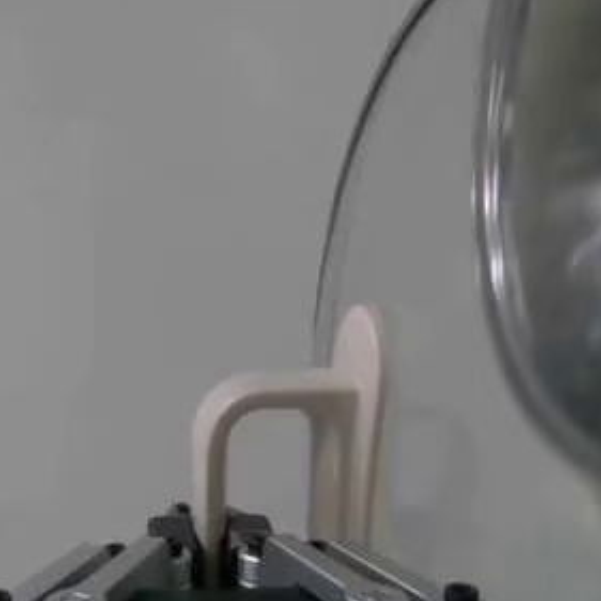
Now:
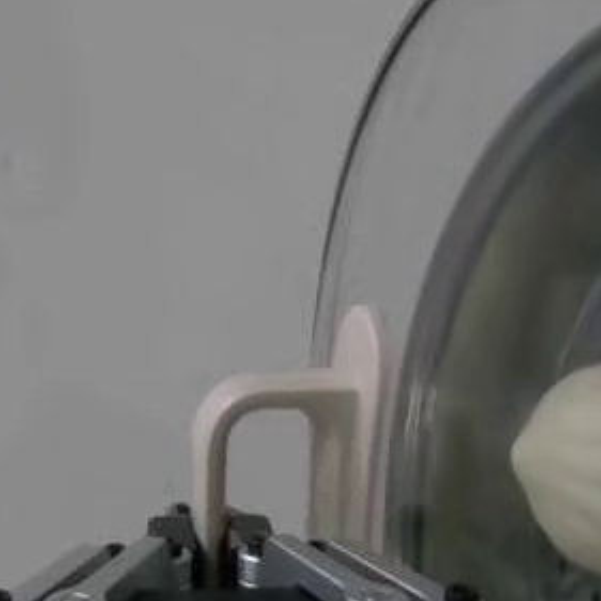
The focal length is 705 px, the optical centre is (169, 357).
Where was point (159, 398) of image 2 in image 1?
[242, 132]
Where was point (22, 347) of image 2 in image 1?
[107, 87]
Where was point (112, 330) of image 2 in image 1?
[194, 63]
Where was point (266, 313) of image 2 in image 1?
[349, 36]
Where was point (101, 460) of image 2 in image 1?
[187, 198]
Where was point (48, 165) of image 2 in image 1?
out of view
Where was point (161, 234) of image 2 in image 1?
out of view
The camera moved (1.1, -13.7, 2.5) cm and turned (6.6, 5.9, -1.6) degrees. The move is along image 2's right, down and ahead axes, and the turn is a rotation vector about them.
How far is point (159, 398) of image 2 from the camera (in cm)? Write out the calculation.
In image 1: (242, 132)
Lens distortion: small
Corrected for the turn = (242, 132) rotated by (-6.6, -5.9, 1.6) degrees = (173, 221)
Shift in y = 221 - 398 = -177 px
Pixels from centre = 221 - 357 = -136 px
Depth = (focal length * move down - pixels from centre * move ahead) / shift = (705 * (-13.7) - (-136) * 2.5) / (-177) = (-9658.5 - (-340)) / (-177) = -9318.5 / (-177) = 52.6 cm
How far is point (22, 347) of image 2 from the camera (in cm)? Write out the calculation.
In image 1: (107, 87)
Lens distortion: small
Corrected for the turn = (107, 87) rotated by (-6.6, -5.9, 1.6) degrees = (43, 171)
Shift in y = 171 - 347 = -176 px
Pixels from centre = 171 - 357 = -186 px
Depth = (focal length * move down - pixels from centre * move ahead) / shift = (705 * (-13.7) - (-186) * 2.5) / (-176) = (-9658.5 - (-465)) / (-176) = -9193.5 / (-176) = 52.2 cm
